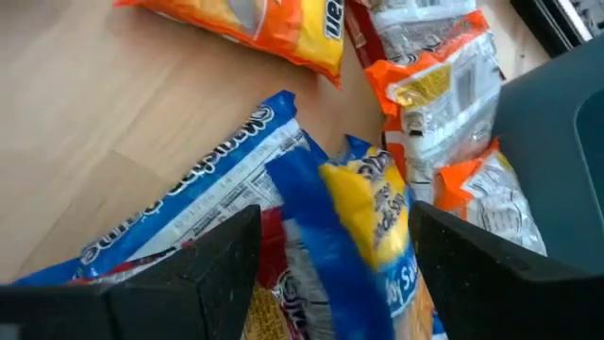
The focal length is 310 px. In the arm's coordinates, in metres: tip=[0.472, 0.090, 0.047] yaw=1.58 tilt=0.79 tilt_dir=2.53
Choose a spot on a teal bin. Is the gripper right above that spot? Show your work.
Teal bin: at (550, 114)
Going straight down, the gripper lands at: (269, 228)
Error right in the picture ≈ 0.226 m
Error up in the picture ≈ 0.096 m
Picture right, in the arm's axes = (cos(yaw), sin(yaw)) = (cos(1.58), sin(1.58)) = (-0.009, 1.000)
Picture up, in the arm's axes = (-sin(yaw), cos(yaw)) = (-1.000, -0.009)
Move = error right · picture right + error up · picture up = 0.226 · (-0.009, 1.000) + 0.096 · (-1.000, -0.009) = (-0.098, 0.225) m
New position = tip + move = (0.472, 0.090) + (-0.098, 0.225) = (0.374, 0.315) m
Distance to move = √((-0.098)² + 0.225²) = 0.245 m
Lined up (within 0.02 m)? 0.245 ≥ 0.02, so no
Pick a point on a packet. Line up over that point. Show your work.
Packet: at (293, 28)
Going straight down, the gripper lands at: (269, 228)
Error right in the picture ≈ -0.001 m
Error up in the picture ≈ 0.101 m
Picture right, in the arm's axes = (cos(yaw), sin(yaw)) = (cos(1.58), sin(1.58)) = (-0.009, 1.000)
Picture up, in the arm's axes = (-sin(yaw), cos(yaw)) = (-1.000, -0.009)
Move = error right · picture right + error up · picture up = -0.001 · (-0.009, 1.000) + 0.101 · (-1.000, -0.009) = (-0.101, -0.002) m
New position = tip + move = (0.472, 0.090) + (-0.101, -0.002) = (0.371, 0.088) m
Distance to move = √((-0.101)² + (-0.002)²) = 0.101 m
Lined up to begin with (within 0.02 m)? 0.101 ≥ 0.02, so no
